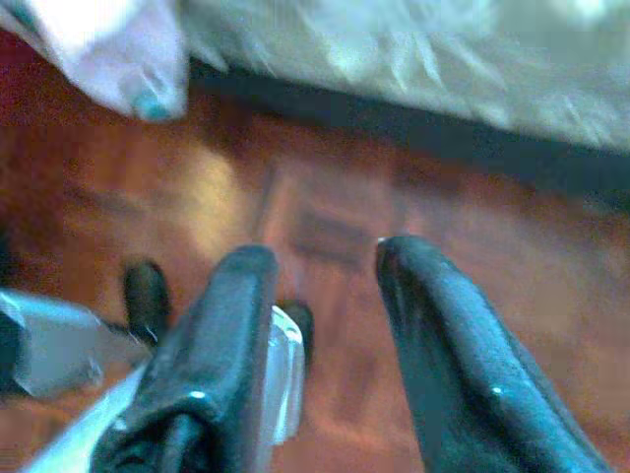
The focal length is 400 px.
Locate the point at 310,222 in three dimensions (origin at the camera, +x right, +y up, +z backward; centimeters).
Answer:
(-0.2, 1.9, -68.1)

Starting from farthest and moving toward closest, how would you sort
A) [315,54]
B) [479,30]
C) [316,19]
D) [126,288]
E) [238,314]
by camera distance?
[126,288]
[315,54]
[316,19]
[479,30]
[238,314]

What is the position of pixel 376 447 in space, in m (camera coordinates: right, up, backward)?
(0.113, -0.372, -0.680)

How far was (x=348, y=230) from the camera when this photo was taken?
0.684 meters

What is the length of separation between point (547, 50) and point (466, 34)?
0.077 meters

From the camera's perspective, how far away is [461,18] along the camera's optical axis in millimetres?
350

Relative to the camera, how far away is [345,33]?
42.1cm

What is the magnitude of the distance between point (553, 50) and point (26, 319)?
0.541m

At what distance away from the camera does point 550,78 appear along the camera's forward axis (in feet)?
1.335

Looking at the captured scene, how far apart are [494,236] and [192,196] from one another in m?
0.536

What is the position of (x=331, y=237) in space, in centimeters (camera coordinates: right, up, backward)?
(3.3, -0.9, -68.2)

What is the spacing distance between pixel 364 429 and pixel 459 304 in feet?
2.296

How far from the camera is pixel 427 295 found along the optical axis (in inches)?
2.80

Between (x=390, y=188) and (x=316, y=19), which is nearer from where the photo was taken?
(x=316, y=19)

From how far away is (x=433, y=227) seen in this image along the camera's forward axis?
0.690 m

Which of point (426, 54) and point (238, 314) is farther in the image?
point (426, 54)

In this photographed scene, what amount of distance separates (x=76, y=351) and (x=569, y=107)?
0.614m

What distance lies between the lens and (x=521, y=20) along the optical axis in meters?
0.333

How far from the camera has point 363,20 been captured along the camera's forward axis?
1.283 feet

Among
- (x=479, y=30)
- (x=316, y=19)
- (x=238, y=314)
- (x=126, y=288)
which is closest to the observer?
(x=238, y=314)

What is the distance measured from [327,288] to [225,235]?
0.197m

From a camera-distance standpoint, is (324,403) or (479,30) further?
(324,403)

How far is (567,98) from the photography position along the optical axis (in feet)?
1.433
